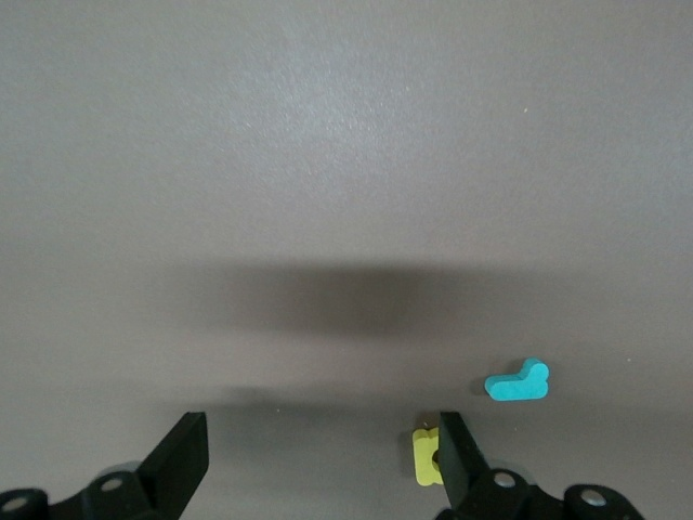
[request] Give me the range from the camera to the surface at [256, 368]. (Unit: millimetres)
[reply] 186 mm
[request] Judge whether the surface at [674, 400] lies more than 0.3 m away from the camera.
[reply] no
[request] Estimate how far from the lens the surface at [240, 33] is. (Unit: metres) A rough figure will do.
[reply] 0.17 m
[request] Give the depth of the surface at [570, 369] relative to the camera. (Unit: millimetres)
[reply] 187 mm
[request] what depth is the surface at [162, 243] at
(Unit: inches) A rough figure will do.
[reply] 7 in
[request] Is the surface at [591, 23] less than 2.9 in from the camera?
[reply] no
